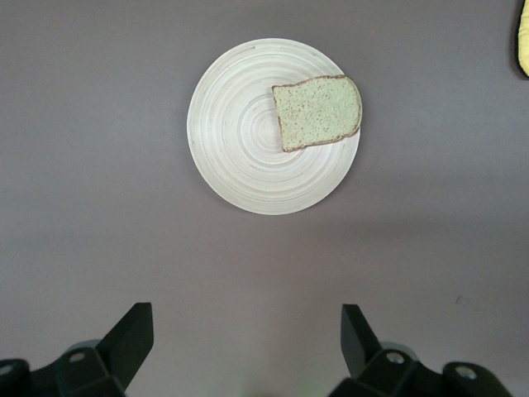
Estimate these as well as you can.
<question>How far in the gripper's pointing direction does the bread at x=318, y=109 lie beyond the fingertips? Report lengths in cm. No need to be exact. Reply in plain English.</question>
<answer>In the pointing direction, the distance still to close between the jaws and the bread at x=318, y=109 is 40 cm.</answer>
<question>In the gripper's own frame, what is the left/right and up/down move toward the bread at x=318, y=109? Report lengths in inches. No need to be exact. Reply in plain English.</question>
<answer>To center the bread at x=318, y=109 on the tool axis, the gripper moves 4 in right and 7 in up.</answer>
